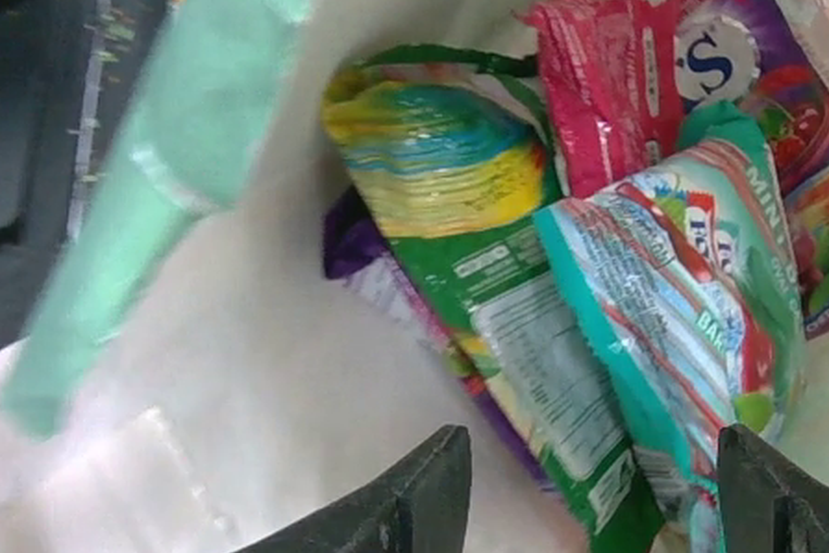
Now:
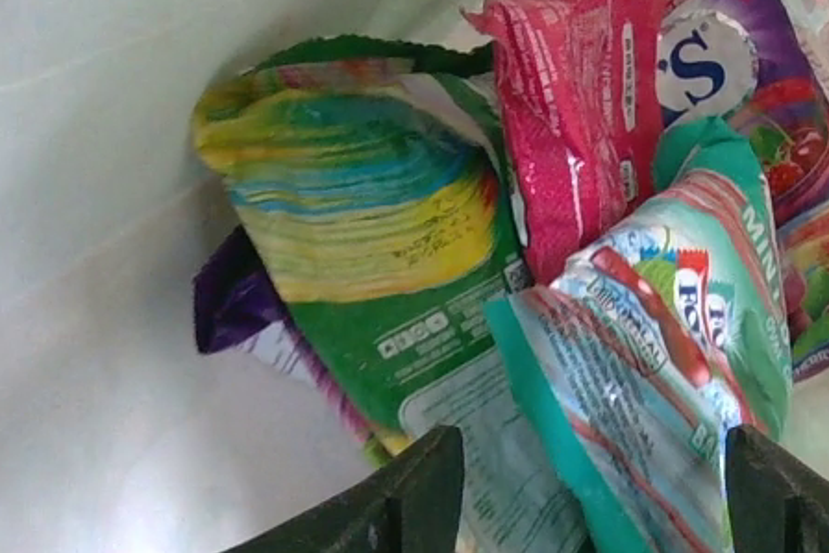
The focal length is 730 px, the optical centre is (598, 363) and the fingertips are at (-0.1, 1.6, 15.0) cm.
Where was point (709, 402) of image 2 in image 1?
[711, 296]
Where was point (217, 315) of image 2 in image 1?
[336, 252]
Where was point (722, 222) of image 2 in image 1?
[728, 176]
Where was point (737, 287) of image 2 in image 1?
[742, 228]
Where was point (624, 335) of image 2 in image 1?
[638, 235]
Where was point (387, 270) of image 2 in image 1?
[461, 215]
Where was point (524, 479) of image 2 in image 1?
[572, 382]
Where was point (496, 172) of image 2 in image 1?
[543, 143]
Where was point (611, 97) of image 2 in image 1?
[636, 87]
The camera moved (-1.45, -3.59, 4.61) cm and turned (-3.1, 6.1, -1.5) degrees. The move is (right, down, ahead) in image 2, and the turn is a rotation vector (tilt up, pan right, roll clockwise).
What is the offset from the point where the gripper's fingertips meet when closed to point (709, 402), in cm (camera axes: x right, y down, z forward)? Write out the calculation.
Match in image 1: (711, 296)
Lens distortion: small
With the camera's turn undone = (711, 296) rotated by (3.1, -6.1, 1.5) degrees = (635, 259)
Parallax in y = 259 - 402 = -143 px
Pixels from centre = 259 - 363 = -104 px
Depth = (focal length × move down - pixels from centre × move ahead) / parallax = (730 × (-3.59) - (-104) × 4.61) / (-143) = (-2620.7 - (-479.44)) / (-143) = -2141.26 / (-143) = 15.0 cm
Right of the camera = (x - centre x) × depth / focal length = (709 - 598) × 15.0 / 730 = 2.3 cm
Down from the camera = (y - centre y) × depth / focal length = (402 - 363) × 15.0 / 730 = 0.8 cm
From the fingertips = (right, down, depth) - fingertips = (2.3, 0.8, 15.0) - (-0.1, 1.6, 15.0) = (2.4, -0.8, 0.0) cm
Is that point where the fingertips would close? maybe
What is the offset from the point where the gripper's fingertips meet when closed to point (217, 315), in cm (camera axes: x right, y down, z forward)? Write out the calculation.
Match in image 1: (336, 252)
Lens distortion: small
With the camera's turn undone = (336, 252) rotated by (3.1, -6.1, 1.5) degrees = (245, 197)
Parallax in y = 197 - 315 = -118 px
Pixels from centre = 197 - 363 = -166 px
Depth = (focal length × move down - pixels from centre × move ahead) / parallax = (730 × (-3.59) - (-166) × 4.61) / (-118) = (-2620.7 - (-765.26)) / (-118) = -1855.44 / (-118) = 15.7 cm
Right of the camera = (x - centre x) × depth / focal length = (217 - 598) × 15.7 / 730 = -8.2 cm
Down from the camera = (y - centre y) × depth / focal length = (315 - 363) × 15.7 / 730 = -1.0 cm
From the fingertips = (right, down, depth) - fingertips = (-8.2, -1.0, 15.7) - (-0.1, 1.6, 15.0) = (-8.1, -2.6, 0.7) cm
Is that point where the fingertips would close? no
